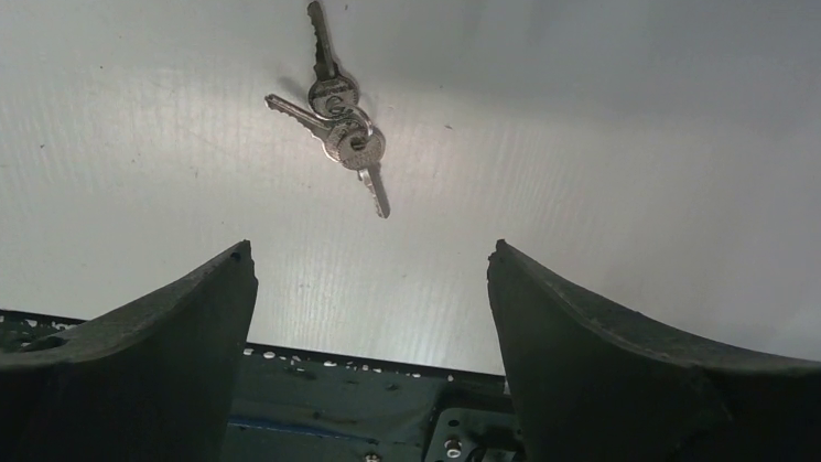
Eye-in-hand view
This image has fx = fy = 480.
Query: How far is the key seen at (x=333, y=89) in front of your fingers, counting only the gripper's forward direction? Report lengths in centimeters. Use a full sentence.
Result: Along the tool axis, the key seen at (x=333, y=89) sits beyond the tool tip by 7cm.
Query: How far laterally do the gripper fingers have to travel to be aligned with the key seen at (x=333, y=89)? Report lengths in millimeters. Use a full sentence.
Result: Measured left/right from the fingertips, the key seen at (x=333, y=89) sits 15mm to the left.
